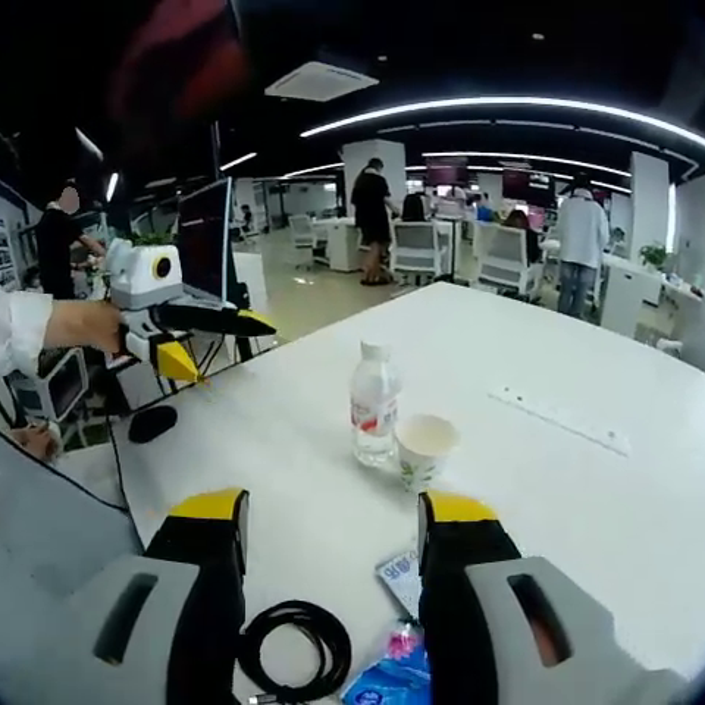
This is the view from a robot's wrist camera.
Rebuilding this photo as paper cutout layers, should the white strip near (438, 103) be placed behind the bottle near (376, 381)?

yes

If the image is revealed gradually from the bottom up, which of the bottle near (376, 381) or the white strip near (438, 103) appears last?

the white strip

